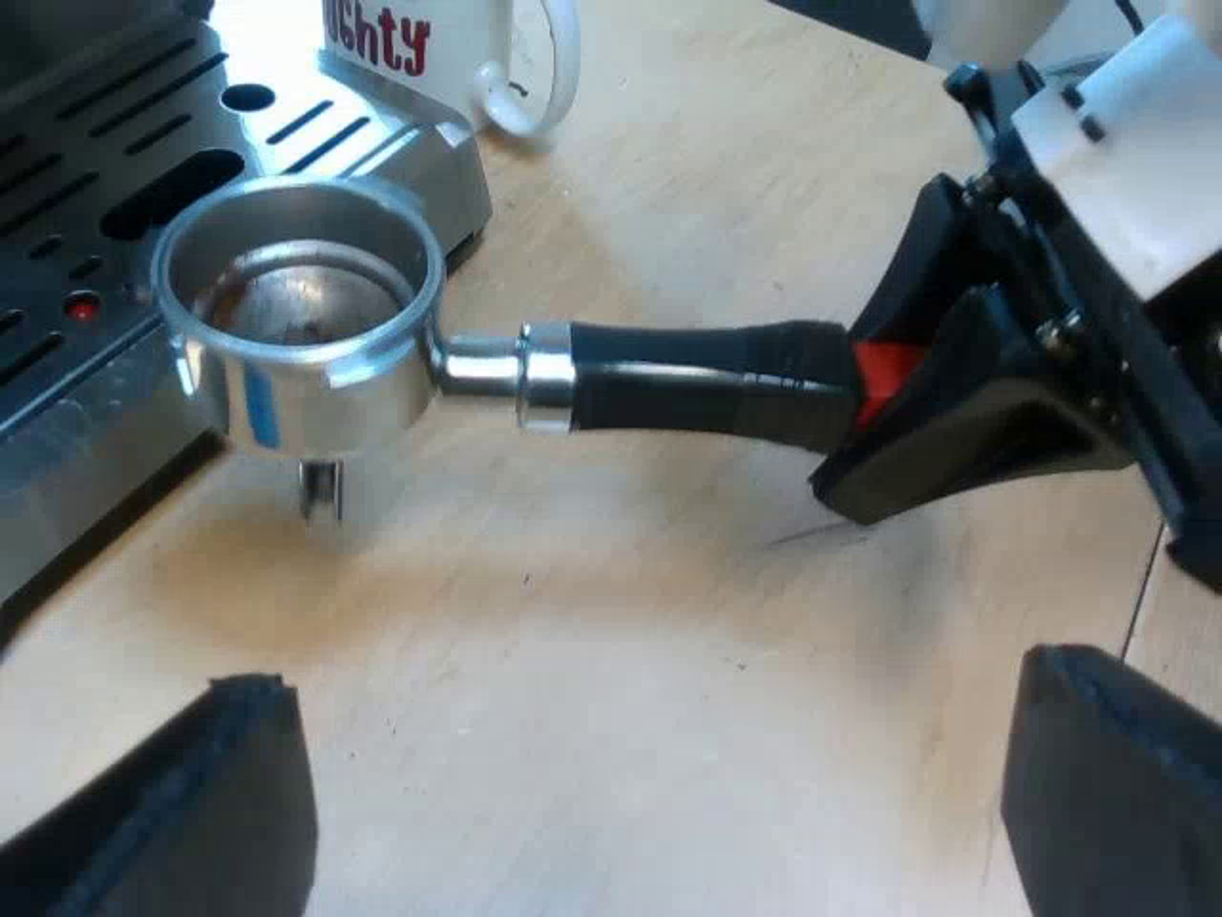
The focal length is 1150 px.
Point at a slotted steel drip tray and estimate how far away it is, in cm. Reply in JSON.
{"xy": [142, 132], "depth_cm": 39.6}
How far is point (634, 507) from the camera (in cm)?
39.3
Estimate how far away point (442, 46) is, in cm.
47.6
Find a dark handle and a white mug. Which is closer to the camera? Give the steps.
Dark handle: at (783, 383), depth ~ 27.6 cm
White mug: at (443, 48), depth ~ 47.7 cm
Compare the depths: 27.6 < 47.7
Closer: dark handle
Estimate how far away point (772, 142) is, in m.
0.547
